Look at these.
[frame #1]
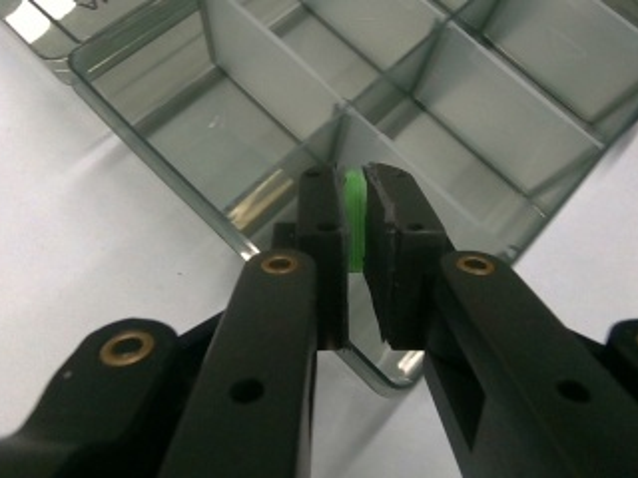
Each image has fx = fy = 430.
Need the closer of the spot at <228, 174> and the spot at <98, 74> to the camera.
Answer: spot at <98, 74>
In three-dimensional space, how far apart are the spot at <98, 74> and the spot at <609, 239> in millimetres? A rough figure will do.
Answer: 194
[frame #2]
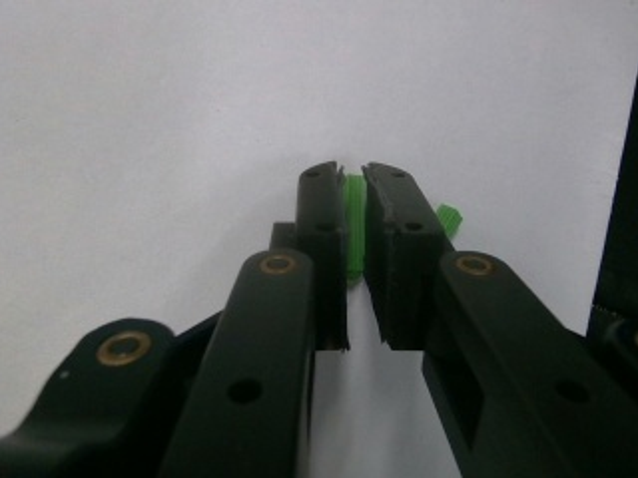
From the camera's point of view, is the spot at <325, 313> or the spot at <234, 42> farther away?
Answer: spot at <234, 42>
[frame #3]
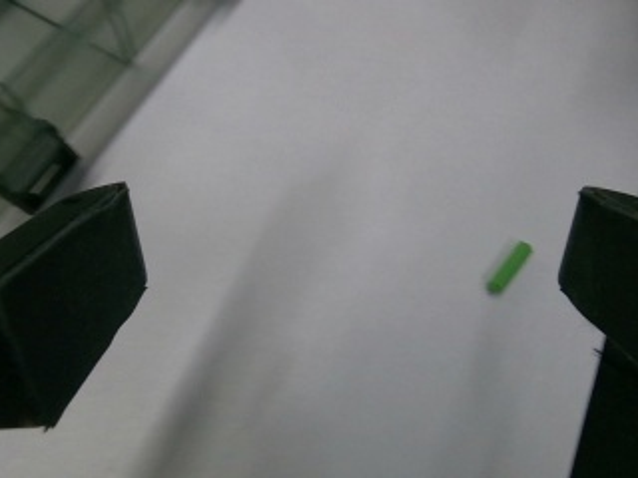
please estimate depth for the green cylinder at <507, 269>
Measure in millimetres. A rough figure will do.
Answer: 173
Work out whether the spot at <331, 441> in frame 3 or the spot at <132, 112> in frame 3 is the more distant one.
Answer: spot at <132, 112> in frame 3
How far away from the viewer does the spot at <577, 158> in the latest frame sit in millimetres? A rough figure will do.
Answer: 200
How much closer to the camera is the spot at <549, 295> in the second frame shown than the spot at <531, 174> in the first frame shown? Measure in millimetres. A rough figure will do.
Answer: 43
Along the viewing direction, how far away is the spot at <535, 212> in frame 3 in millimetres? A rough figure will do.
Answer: 188
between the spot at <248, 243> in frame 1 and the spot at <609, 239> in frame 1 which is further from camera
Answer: spot at <609, 239> in frame 1
